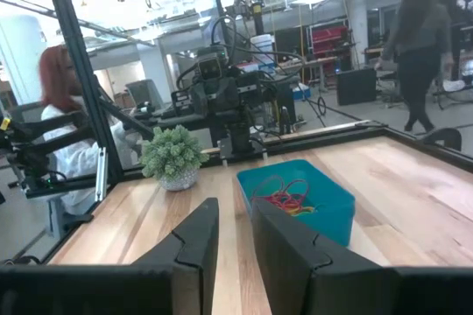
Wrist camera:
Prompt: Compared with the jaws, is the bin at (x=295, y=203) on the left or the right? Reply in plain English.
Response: That's right.

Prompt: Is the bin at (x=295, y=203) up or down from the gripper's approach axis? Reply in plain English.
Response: Shift down.

